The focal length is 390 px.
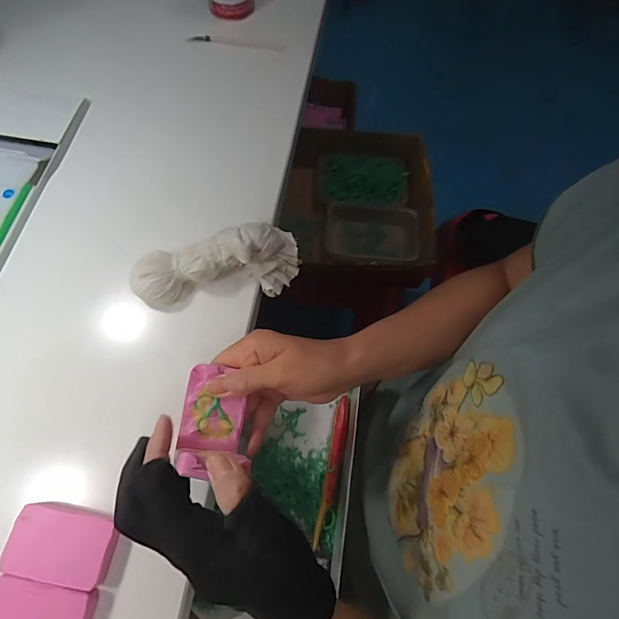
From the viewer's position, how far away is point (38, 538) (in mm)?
291

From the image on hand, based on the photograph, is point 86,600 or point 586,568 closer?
point 586,568

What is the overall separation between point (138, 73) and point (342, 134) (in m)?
0.34

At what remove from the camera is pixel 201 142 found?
690 mm

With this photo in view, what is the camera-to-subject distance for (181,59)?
0.56 meters

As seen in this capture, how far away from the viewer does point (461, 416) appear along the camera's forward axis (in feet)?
0.88

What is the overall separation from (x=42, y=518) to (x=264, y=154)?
0.64 m

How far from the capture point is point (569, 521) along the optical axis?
0.18 meters

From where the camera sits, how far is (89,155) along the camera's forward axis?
632mm

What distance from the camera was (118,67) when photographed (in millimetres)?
586

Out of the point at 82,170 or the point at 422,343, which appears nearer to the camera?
the point at 422,343

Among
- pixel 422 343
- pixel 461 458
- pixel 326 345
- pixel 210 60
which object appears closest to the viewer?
pixel 461 458

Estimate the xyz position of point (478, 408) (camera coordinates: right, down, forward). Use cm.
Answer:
(11.1, 6.5, 25.7)

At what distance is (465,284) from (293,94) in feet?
1.49

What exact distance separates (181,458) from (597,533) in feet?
0.68

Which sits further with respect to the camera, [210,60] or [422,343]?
[210,60]

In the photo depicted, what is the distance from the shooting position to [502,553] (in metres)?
0.20

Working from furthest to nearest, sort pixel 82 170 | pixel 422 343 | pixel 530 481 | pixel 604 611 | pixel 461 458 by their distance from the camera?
pixel 82 170 > pixel 422 343 > pixel 461 458 > pixel 530 481 > pixel 604 611

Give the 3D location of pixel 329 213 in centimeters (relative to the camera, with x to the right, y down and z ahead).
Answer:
(3.7, -17.8, 72.6)

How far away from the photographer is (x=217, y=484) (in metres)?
0.22

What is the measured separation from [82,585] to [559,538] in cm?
31.2

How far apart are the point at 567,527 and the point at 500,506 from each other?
35 millimetres

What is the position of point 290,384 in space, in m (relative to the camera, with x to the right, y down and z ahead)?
(-0.014, 0.055, 0.286)
